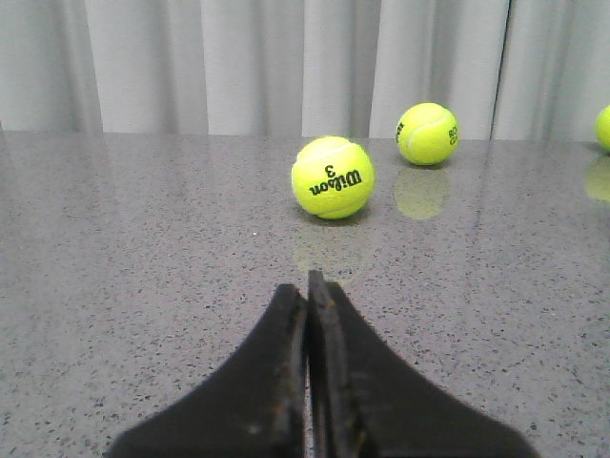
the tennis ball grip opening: 7.1 cm
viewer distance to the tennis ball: 37.3 cm
